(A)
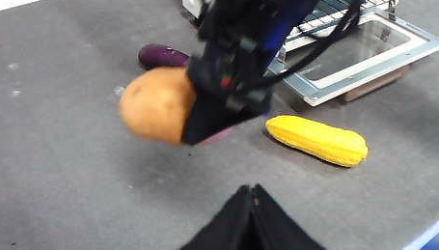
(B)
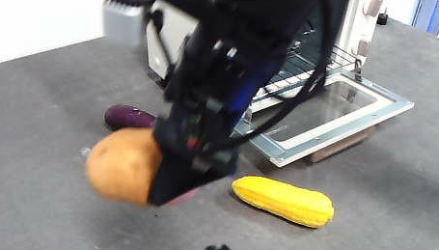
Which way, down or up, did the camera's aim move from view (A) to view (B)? Up.
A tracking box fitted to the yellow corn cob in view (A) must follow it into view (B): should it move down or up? Down.
